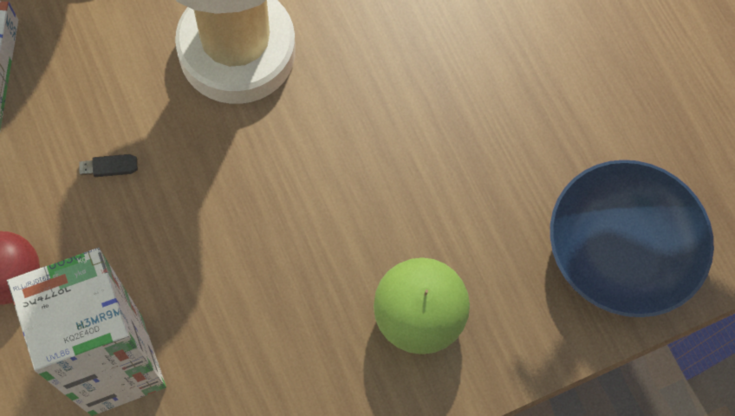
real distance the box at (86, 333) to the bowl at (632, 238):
49.7 centimetres
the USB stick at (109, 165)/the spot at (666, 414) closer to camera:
The USB stick at (109, 165)
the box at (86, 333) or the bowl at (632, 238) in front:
The box
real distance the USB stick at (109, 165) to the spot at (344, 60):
24.0 centimetres
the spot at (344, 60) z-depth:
104.5 centimetres
